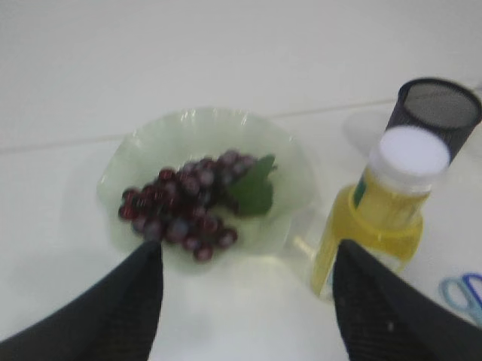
Prompt: left or right of the jaws: the bottle seen at (375, 212)
Response: Right.

Prompt: depth of the bottle seen at (375, 212)
Answer in centimetres. A rough figure will do.
Response: 24 cm.

